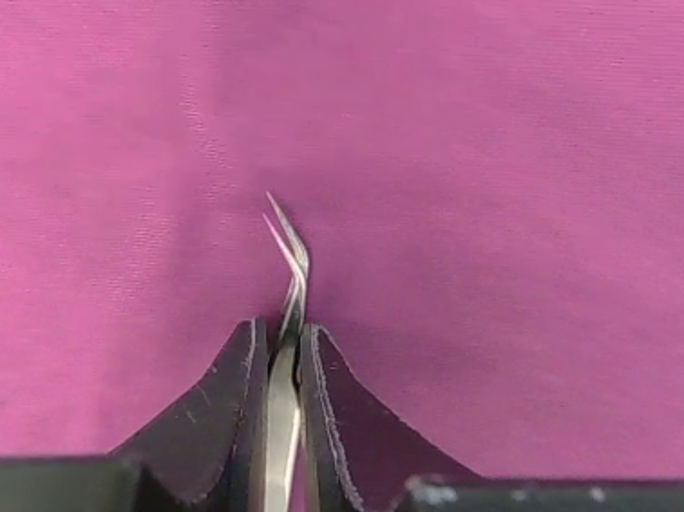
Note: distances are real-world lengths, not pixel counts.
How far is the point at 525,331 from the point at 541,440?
2.6cm

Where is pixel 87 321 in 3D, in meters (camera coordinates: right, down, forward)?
(-0.056, 0.014, 0.153)

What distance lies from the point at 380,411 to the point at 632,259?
0.072 metres

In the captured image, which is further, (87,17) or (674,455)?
(674,455)

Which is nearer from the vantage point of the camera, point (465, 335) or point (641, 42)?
point (641, 42)

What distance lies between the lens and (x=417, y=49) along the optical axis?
0.131 meters

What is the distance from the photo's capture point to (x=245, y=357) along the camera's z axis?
119 millimetres

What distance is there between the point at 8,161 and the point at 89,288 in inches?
1.23

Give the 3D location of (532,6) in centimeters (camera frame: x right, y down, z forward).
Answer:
(3.4, -4.4, 12.8)

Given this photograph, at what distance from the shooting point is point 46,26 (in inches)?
5.19

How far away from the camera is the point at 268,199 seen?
0.142 meters

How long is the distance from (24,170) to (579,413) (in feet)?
0.417

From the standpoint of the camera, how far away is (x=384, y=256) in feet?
0.475

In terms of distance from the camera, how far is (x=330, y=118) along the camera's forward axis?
0.136 metres

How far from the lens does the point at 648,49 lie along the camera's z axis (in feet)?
0.426

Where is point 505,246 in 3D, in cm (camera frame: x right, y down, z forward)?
(3.2, -0.2, 14.3)

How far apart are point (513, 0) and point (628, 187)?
0.136ft

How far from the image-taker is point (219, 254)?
0.480 ft

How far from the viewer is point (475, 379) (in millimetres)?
153

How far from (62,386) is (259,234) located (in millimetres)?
60
